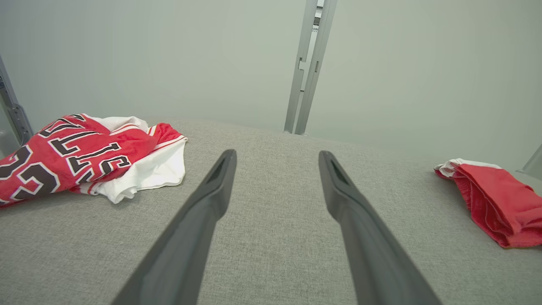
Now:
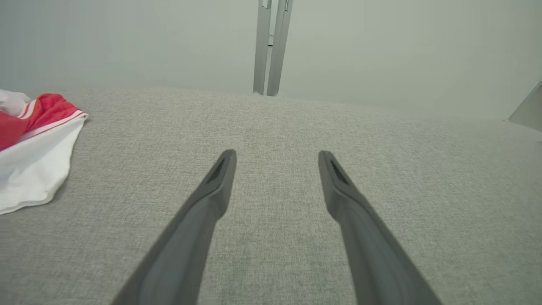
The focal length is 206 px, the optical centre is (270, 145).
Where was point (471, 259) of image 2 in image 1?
[435, 247]
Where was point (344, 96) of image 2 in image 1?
[361, 139]
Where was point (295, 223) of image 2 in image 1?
[319, 211]
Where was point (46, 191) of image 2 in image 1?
[179, 178]
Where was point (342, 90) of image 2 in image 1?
[359, 134]
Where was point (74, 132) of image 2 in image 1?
[181, 148]
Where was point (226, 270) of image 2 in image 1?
[280, 228]
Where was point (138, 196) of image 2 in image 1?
hidden
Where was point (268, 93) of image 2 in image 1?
[296, 132]
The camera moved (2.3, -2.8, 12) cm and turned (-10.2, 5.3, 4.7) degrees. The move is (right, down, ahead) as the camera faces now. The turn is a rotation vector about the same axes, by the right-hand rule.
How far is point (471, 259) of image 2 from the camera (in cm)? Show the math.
In image 1: (435, 247)
Lens distortion: too large to triangulate
Estimated depth ≈ 15.1 cm
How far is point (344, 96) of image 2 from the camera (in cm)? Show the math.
In image 1: (361, 139)
Lens distortion: small
Without the rotation = (361, 139) rotated by (10.2, -5.3, -4.7) degrees = (339, 96)
Parallax in x = 339 − 344 = -5 px, too small to triangulate
Estimated depth ≈ 67.6 cm
